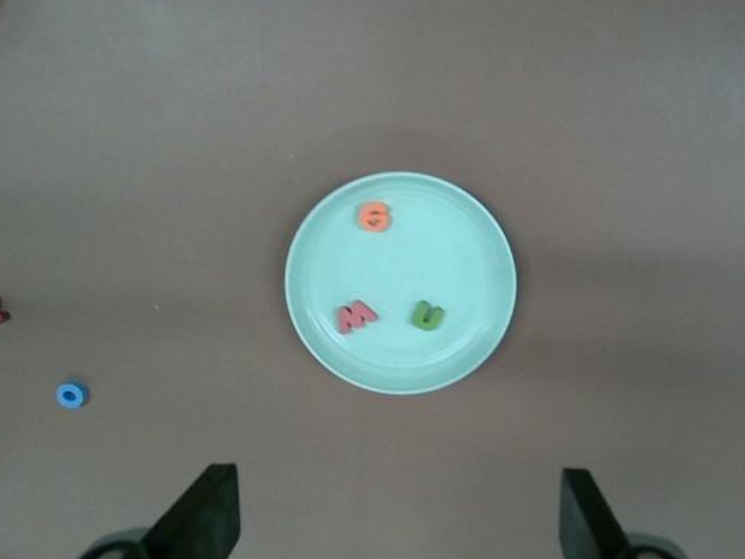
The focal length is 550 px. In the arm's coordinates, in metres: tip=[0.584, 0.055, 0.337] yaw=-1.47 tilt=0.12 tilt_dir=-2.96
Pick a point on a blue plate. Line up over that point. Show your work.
Blue plate: pixel (439, 253)
Going straight down, the gripper lands at: (420, 261)
Error right in the image ≈ 0.017 m
Error up in the image ≈ 0.007 m
Image right, in the arm's axes = (cos(yaw), sin(yaw)) = (cos(-1.47), sin(-1.47)) = (0.101, -0.995)
Image up, in the arm's axes = (-sin(yaw), cos(yaw)) = (0.995, 0.101)
Move = error right × image right + error up × image up = 0.017 × (0.101, -0.995) + 0.007 × (0.995, 0.101) = (0.009, -0.016) m
New position = tip + move = (0.584, 0.055) + (0.009, -0.016) = (0.593, 0.039) m
Length of the move = √(0.009² + (-0.016)²) = 0.018 m
Lined up to begin with (within 0.02 m)? 0.018 < 0.02, so yes
